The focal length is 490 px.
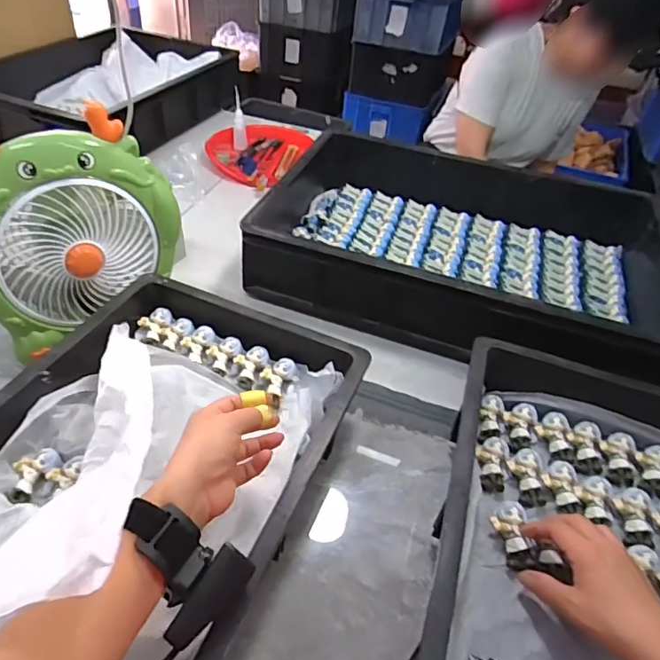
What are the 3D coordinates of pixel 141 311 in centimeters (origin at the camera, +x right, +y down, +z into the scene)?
(-24.1, -2.3, 60.9)

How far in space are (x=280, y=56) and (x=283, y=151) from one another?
138.7 centimetres

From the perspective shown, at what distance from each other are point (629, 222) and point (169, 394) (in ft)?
2.414

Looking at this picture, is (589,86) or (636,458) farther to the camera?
(589,86)

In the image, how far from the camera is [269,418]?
0.417 meters

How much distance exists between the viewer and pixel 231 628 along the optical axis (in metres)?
0.345

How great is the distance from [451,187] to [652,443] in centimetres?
52.5

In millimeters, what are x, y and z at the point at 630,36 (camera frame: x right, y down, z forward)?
(532, -524, 949)

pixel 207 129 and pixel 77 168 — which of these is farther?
pixel 207 129

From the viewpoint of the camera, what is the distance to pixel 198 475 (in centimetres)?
33.4

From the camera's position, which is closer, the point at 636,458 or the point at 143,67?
the point at 636,458

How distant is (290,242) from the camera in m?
0.681

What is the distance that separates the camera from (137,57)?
125.8 cm

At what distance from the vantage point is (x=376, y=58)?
76.80 inches

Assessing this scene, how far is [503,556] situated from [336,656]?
7.11 inches

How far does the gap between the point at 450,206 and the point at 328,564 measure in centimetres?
66.7

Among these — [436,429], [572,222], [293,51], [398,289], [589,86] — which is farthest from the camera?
[293,51]

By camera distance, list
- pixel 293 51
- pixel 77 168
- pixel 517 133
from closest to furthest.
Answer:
pixel 77 168, pixel 517 133, pixel 293 51

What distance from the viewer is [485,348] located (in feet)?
1.887

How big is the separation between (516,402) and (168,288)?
1.469 feet

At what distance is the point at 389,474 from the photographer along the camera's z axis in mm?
554

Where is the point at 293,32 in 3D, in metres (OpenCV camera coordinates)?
(-0.164, -1.256, 2.111)

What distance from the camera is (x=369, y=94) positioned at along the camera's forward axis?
2043 mm
